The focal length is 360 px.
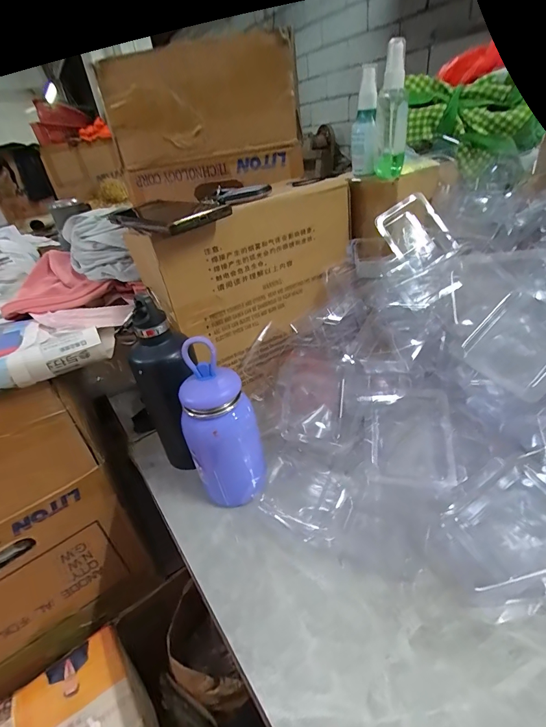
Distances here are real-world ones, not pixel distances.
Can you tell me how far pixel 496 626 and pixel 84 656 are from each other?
1.867 ft

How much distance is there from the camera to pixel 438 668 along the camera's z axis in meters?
0.27

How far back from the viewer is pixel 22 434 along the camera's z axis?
1.395ft

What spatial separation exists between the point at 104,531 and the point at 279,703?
1.268 feet

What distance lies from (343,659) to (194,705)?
0.41 m

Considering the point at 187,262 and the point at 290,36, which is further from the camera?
the point at 290,36

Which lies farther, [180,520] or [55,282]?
[55,282]

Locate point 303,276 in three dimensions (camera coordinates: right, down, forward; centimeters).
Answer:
(4.4, -12.3, 51.6)

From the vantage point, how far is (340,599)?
12.38 inches

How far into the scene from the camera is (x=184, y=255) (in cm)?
40.8

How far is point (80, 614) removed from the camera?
0.59 m

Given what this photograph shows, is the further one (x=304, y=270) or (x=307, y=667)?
(x=304, y=270)

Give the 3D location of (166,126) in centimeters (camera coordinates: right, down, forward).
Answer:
(-18.0, -40.1, 61.4)

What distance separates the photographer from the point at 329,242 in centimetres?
51.0

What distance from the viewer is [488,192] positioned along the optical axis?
465mm

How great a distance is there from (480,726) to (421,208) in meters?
0.49

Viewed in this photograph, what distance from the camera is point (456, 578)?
31.1 cm

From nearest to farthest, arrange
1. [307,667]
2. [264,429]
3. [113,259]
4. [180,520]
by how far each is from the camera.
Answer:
[307,667] < [180,520] < [264,429] < [113,259]

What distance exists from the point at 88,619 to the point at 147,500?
0.33 m

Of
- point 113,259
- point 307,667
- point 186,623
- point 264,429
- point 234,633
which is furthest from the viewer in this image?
point 186,623

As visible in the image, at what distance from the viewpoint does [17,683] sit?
1.826ft

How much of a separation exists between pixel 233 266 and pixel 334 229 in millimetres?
159

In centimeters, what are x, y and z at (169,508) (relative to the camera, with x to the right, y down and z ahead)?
(-11.7, 16.5, 41.2)
